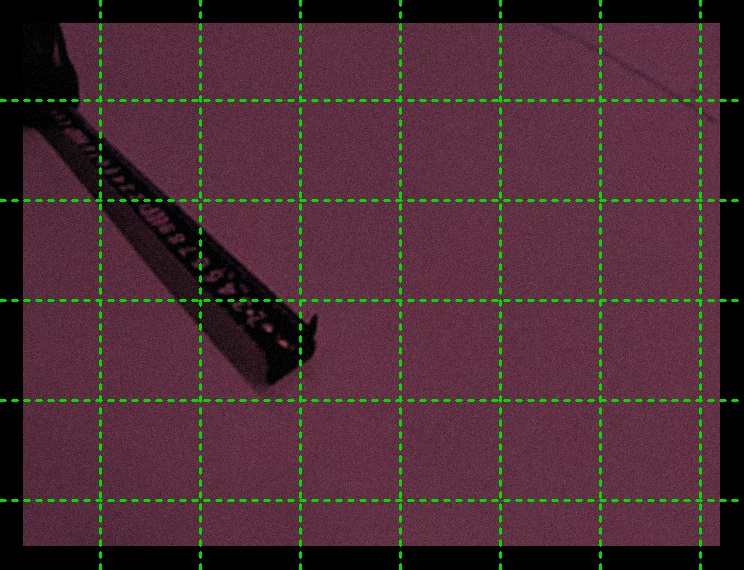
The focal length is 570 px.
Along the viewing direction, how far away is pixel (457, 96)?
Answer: Approximately 35.8 cm.
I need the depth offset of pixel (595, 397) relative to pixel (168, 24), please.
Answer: Just about -15.6 cm.
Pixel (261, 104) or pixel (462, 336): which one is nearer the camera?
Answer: The nearer one is pixel (462, 336).
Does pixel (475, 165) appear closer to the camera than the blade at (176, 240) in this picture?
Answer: nope
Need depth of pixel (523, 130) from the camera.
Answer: Roughly 34.5 cm.
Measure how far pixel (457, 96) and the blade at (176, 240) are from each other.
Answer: 21.2 cm
